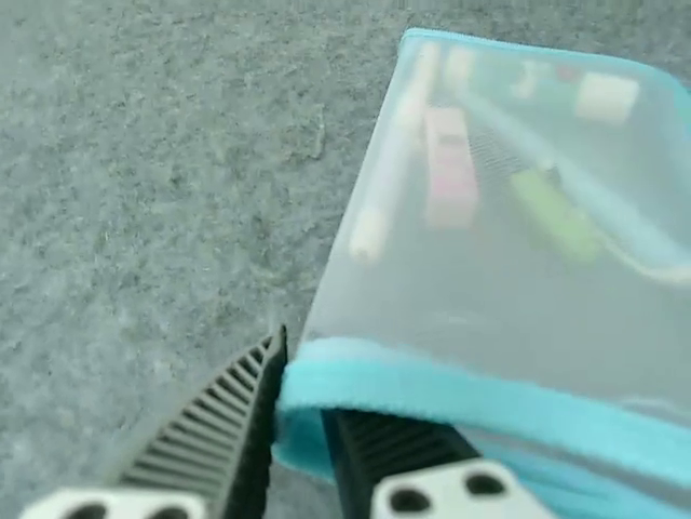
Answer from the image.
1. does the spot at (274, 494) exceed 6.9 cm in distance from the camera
yes
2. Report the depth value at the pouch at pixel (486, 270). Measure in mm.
166 mm
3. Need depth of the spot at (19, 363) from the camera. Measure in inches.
7.5 in
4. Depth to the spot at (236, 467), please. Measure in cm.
8.0 cm
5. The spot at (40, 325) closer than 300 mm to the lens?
yes
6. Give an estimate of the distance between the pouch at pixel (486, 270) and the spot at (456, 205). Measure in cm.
2.7 cm
